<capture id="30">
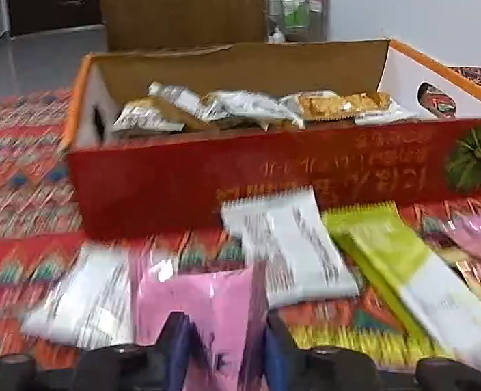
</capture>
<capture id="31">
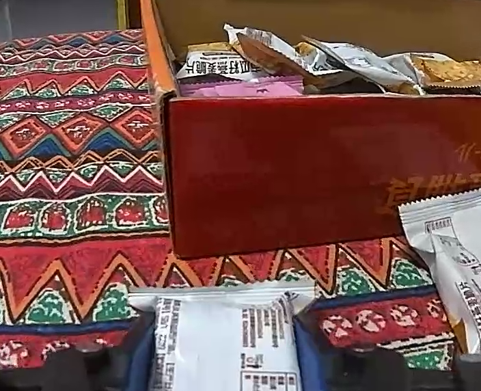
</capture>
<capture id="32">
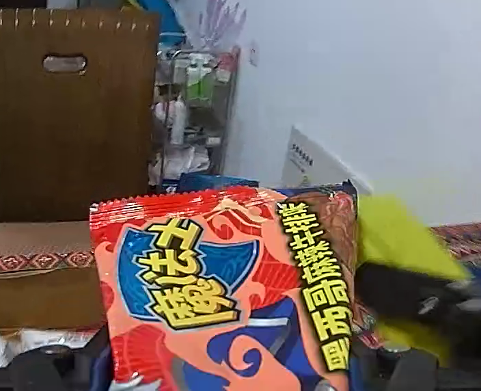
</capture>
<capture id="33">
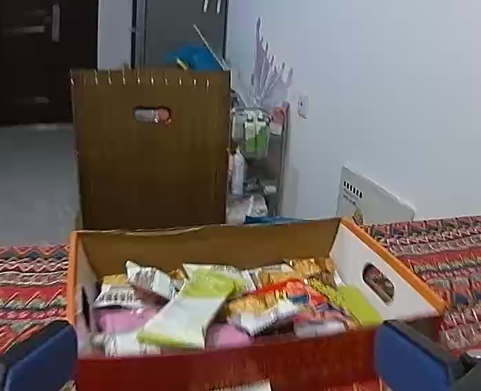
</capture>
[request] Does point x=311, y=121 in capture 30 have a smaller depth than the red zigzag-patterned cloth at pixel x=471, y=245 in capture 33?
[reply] Yes.
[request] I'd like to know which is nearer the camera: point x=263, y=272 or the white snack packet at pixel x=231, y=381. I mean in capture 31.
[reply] white snack packet at pixel x=231, y=381
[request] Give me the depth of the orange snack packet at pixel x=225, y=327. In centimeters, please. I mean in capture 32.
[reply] 11.2
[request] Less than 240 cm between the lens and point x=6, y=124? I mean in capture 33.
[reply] No.
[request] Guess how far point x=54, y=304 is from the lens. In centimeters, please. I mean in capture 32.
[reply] 39.0
